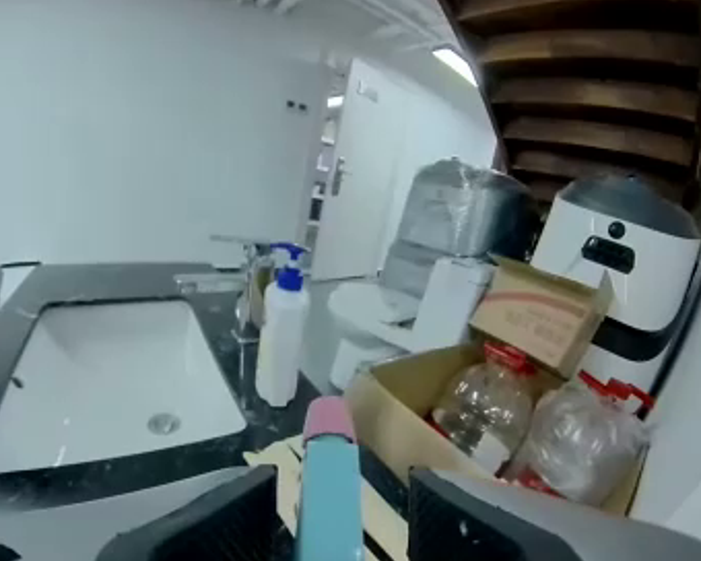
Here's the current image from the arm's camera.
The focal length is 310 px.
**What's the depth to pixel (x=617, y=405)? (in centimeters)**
The camera is 55.0 cm from pixel (x=617, y=405).

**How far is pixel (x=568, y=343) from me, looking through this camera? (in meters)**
Roughly 0.686 m from the viewpoint.

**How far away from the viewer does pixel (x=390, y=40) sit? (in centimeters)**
About 247.4 cm from the camera.

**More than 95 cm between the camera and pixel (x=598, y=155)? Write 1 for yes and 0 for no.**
1

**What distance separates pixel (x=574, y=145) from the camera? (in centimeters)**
Roughly 159.7 cm from the viewpoint.

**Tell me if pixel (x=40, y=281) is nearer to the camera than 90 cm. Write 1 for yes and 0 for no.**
1

